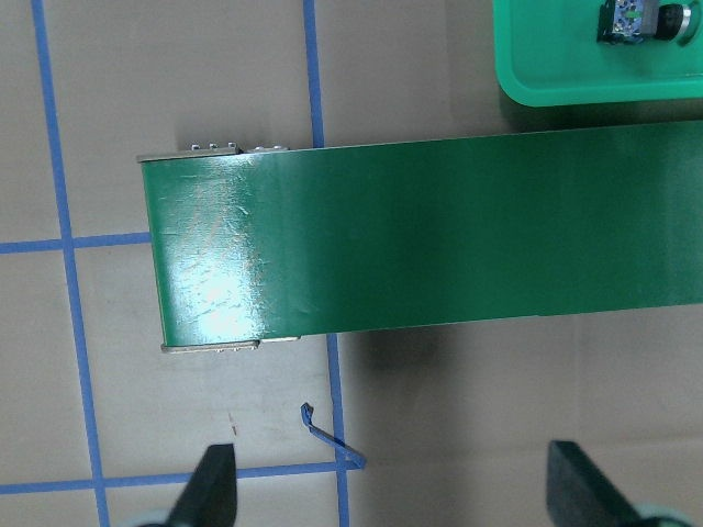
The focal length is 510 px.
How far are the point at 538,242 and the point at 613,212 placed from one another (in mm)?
65

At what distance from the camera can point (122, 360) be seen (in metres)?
0.488

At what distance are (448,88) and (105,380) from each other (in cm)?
42.7

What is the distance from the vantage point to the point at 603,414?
50.9 cm

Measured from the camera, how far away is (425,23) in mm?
460

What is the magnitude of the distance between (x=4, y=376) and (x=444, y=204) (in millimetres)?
445

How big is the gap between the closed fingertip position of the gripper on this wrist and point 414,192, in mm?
272

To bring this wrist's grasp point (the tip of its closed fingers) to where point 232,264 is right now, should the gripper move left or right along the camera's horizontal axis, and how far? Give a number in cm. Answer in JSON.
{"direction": "left", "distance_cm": 11.1}

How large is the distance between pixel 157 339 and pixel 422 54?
1.197 feet

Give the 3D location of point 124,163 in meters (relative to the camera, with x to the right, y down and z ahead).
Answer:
(-0.213, -0.092, 0.468)

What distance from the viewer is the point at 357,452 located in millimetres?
505

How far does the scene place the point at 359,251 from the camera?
0.409 meters

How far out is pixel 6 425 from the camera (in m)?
0.493

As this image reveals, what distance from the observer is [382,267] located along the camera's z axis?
41.0cm

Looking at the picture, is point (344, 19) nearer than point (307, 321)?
No

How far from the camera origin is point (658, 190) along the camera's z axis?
1.348ft

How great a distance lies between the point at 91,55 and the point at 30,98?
6.9cm

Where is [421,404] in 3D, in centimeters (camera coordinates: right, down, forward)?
(6.4, 14.0, 50.2)

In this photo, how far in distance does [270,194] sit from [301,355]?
17.0 cm

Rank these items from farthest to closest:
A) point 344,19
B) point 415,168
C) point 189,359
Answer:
point 189,359
point 344,19
point 415,168

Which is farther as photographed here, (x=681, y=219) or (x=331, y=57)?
(x=331, y=57)

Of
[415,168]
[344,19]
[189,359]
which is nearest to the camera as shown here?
[415,168]

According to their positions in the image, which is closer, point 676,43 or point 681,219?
point 681,219

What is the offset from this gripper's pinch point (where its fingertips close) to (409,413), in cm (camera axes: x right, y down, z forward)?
(4.0, 9.0, 34.2)

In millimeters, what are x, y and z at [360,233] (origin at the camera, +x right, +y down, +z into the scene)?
(4, -24, 407)

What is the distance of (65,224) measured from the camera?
18.59 inches

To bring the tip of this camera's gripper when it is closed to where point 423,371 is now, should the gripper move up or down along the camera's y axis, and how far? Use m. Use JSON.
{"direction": "down", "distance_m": 0.048}
